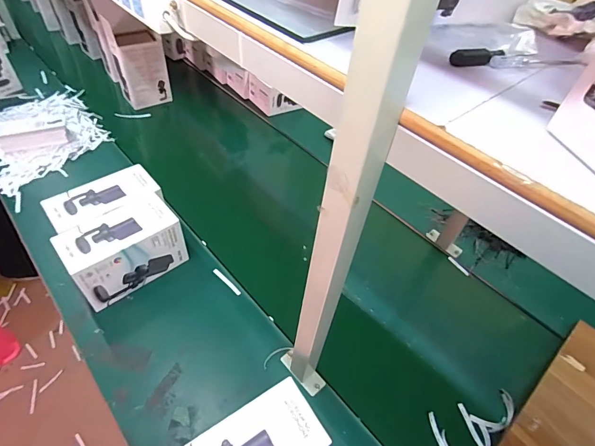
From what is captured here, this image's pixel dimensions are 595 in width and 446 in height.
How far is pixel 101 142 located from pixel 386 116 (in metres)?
1.149

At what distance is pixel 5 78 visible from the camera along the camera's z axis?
1.262 metres

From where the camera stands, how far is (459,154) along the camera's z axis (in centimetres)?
27.9

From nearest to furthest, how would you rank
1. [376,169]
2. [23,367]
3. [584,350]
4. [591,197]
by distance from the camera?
[591,197], [376,169], [584,350], [23,367]

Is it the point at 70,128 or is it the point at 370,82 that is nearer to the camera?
the point at 370,82

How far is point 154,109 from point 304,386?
1.153 metres

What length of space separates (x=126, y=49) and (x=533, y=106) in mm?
1221

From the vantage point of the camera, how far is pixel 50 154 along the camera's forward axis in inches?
43.42

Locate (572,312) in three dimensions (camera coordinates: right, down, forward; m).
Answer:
(0.622, 0.202, 0.814)

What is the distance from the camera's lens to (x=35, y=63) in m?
1.436

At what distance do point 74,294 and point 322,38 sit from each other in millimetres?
778

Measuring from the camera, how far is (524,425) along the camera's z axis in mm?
679

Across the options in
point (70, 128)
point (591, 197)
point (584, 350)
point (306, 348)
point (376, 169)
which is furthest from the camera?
point (70, 128)

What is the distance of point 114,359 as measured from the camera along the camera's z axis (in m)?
0.729

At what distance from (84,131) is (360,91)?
3.956ft

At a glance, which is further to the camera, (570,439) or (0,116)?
(0,116)

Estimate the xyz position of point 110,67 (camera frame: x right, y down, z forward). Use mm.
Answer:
(-704, -587, 1351)

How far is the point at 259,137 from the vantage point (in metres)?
1.447

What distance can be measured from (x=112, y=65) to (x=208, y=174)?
531mm

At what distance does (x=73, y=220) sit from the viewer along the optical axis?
2.551 feet

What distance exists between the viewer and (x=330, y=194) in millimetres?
366

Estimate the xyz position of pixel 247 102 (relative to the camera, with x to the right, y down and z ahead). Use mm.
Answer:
(-199, -476, 1420)

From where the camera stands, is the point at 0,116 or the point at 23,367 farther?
the point at 23,367
